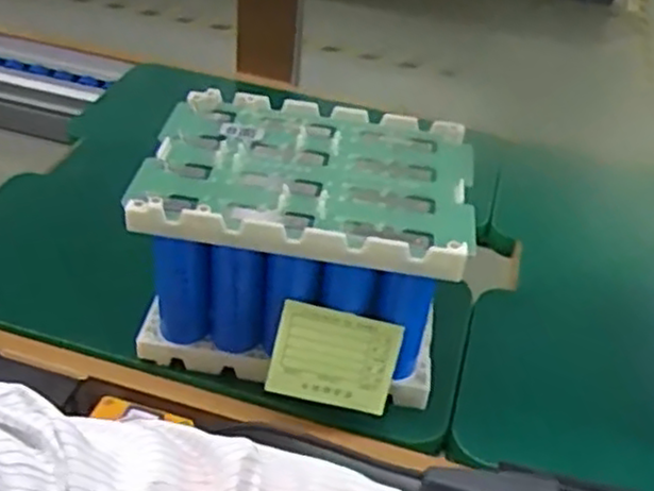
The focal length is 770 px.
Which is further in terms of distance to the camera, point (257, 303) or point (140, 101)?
point (140, 101)

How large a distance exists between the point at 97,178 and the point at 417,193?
1.496 feet

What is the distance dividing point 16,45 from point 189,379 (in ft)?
2.427

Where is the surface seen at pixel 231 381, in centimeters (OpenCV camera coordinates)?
(-7.7, 11.0, 62.3)

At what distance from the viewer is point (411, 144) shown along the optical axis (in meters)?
0.654

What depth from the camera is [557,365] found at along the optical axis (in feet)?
2.400

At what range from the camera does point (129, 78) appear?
1.043 meters

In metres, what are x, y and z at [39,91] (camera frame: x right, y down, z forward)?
(-0.404, -0.216, 1.073)

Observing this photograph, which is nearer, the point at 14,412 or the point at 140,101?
the point at 14,412

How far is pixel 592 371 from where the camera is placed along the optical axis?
2.380 ft

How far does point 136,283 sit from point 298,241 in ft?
1.384

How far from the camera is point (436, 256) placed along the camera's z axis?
1.720 ft

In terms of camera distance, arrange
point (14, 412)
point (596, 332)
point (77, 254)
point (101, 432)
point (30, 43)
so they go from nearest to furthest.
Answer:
point (14, 412) → point (101, 432) → point (596, 332) → point (77, 254) → point (30, 43)

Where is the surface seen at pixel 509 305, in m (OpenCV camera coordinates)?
(0.176, 0.058, 0.751)

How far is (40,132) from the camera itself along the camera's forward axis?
3.639 ft

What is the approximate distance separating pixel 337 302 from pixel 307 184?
9.3 centimetres

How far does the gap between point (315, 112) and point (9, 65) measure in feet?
2.110

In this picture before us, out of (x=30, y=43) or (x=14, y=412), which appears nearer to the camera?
(x=14, y=412)

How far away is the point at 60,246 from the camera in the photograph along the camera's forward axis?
2.977 ft

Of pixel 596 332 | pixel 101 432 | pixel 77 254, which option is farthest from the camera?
pixel 77 254

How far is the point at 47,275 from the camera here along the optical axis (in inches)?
35.74

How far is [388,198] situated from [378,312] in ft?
0.287

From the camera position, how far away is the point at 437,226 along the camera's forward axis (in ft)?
1.823
